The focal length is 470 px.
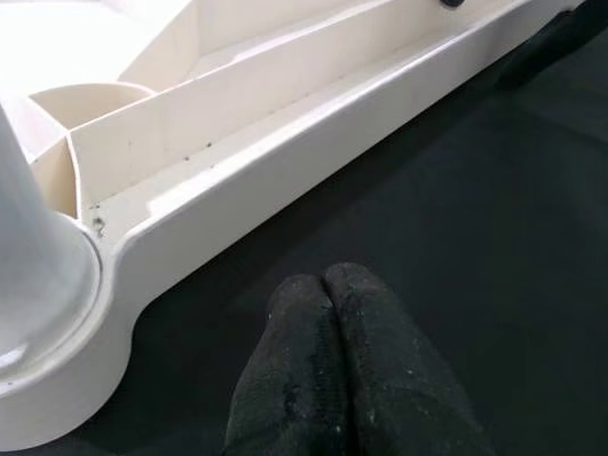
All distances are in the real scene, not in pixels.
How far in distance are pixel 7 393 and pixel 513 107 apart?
276 millimetres

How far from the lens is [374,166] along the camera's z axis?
21.9 centimetres

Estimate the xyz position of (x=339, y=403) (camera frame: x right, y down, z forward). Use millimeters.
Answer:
(5, 24, 62)

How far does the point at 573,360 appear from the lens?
163mm

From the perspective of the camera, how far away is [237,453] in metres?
0.06

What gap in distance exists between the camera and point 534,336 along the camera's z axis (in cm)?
16.8

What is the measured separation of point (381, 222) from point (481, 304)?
1.99 inches

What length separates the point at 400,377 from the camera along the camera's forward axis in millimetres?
61

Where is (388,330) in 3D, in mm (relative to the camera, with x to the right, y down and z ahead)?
(13, 15, 69)

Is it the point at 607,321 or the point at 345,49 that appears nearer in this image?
the point at 607,321

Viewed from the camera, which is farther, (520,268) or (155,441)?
(520,268)

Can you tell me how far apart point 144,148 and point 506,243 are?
15.3 cm

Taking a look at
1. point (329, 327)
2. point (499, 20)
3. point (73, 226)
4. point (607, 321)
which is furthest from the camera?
point (499, 20)

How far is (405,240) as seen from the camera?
0.19m

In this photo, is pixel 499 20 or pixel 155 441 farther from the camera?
pixel 499 20

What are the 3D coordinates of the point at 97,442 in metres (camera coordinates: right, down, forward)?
(-0.057, 0.059, 0.126)

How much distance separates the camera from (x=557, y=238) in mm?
205

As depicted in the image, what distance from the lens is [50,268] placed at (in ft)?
0.32

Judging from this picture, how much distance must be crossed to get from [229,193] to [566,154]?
195 mm

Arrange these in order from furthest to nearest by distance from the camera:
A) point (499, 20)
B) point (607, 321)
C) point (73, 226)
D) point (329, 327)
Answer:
point (499, 20) → point (607, 321) → point (73, 226) → point (329, 327)

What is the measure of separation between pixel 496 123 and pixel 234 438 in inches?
9.70

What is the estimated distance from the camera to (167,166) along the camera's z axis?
7.40 inches
